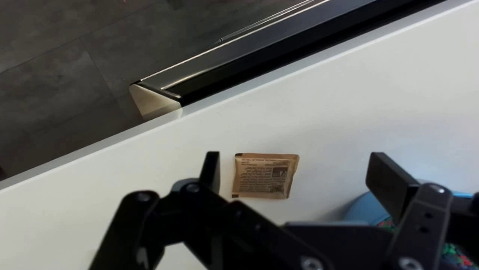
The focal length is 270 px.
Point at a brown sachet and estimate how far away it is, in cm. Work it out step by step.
Position in the image: (265, 175)
Endpoints: (234, 175), (293, 176)
Apparent span = sqrt((293 - 234)^2 + (176 - 175)^2) = 59 px
Physical span: about 5.6 cm
Depth = focal length * physical span / apparent span = 270 * 5.6 / 59 = 25.6 cm
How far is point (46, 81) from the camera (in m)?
1.157
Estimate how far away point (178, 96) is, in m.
0.295
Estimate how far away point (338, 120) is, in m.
0.252
